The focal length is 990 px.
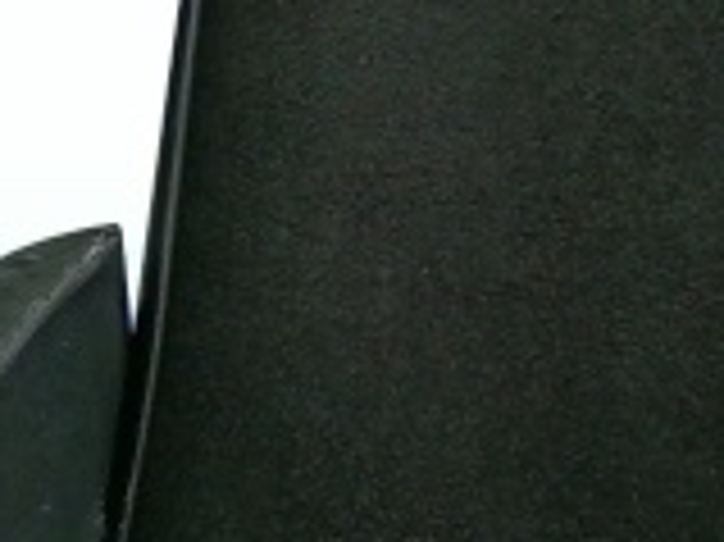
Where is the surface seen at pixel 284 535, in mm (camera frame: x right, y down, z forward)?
(-6, 22, 85)

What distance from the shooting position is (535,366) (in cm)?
8.7

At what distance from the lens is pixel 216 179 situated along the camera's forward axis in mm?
95

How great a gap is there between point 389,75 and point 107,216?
21.9 cm

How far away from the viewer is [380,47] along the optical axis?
101mm

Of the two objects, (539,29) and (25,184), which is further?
(25,184)

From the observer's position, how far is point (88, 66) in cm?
36.9

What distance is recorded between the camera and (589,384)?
8.6 centimetres

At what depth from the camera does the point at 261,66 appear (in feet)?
0.328

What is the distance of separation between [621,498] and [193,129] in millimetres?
53

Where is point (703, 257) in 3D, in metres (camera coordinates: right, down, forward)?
(0.032, -0.001, 0.090)

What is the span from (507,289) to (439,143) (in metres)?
0.016

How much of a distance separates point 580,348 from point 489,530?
1.8 centimetres

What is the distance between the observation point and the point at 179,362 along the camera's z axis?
3.50 inches

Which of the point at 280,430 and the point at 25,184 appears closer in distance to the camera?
the point at 280,430

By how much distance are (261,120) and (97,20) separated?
12.74 inches

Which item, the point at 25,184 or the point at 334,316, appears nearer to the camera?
the point at 334,316

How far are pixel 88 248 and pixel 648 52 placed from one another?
5.8 centimetres

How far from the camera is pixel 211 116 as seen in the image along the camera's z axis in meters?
0.098

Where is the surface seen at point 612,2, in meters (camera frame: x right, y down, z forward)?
(0.027, -0.029, 0.103)

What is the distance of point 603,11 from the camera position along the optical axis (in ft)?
0.336
